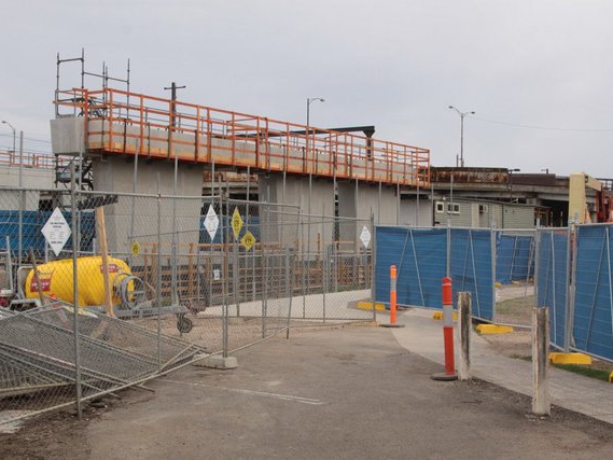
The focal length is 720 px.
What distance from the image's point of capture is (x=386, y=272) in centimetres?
1973

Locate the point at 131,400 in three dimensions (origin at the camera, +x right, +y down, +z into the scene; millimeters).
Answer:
(-2062, 2011, 8474)

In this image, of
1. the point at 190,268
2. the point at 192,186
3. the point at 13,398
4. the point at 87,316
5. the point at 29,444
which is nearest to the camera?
the point at 29,444

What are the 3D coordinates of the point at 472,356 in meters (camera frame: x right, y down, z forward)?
(2.85, 2.17, 12.27)

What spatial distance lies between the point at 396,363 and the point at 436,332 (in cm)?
460

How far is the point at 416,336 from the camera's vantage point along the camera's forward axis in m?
15.0

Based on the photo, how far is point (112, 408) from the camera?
8022mm

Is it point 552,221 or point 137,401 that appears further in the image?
point 552,221

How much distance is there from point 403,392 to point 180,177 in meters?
17.1

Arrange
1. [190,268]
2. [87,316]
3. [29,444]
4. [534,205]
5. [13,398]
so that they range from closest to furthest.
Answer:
[29,444] < [13,398] < [87,316] < [190,268] < [534,205]

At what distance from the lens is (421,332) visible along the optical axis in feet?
51.6

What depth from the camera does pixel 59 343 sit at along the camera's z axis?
858cm

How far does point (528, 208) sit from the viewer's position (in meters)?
53.5

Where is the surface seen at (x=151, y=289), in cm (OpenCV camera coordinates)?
(-328, 125, 1517)

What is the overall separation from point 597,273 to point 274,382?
5.25 metres

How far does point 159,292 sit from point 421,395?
378cm

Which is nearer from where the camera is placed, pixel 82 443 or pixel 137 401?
pixel 82 443

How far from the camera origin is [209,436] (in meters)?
7.02

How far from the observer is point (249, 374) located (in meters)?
10.2

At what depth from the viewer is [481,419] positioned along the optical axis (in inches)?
305

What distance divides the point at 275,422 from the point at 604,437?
332cm

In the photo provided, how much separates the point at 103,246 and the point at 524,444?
7761mm
